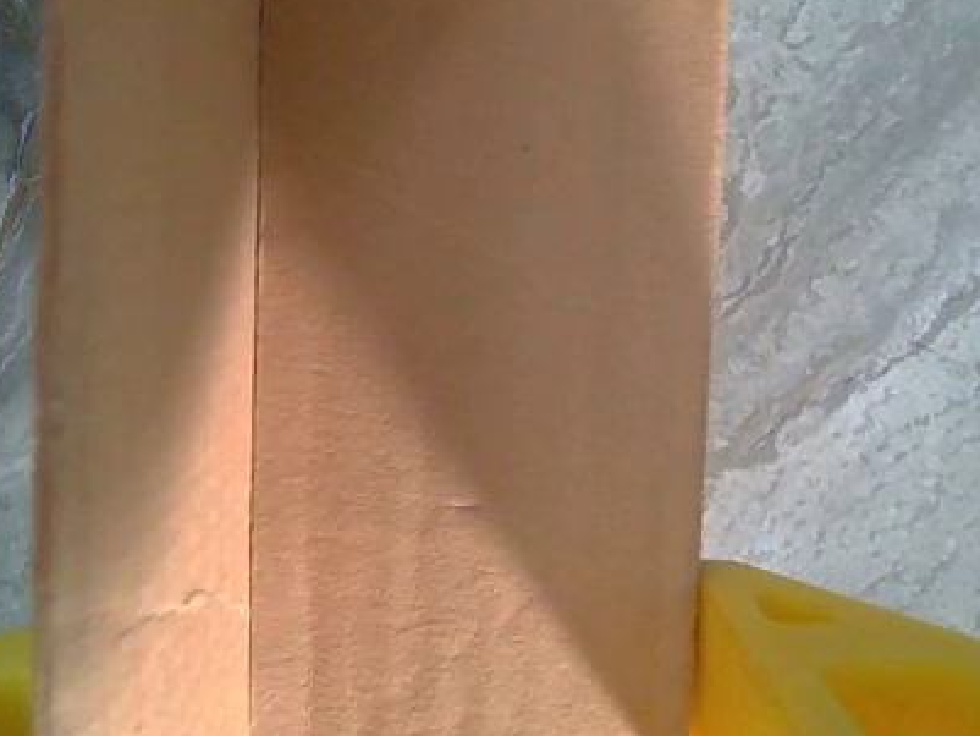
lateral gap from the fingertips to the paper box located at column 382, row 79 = Left: 0.007 m.
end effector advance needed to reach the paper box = 0.010 m.
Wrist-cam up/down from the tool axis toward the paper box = Up.
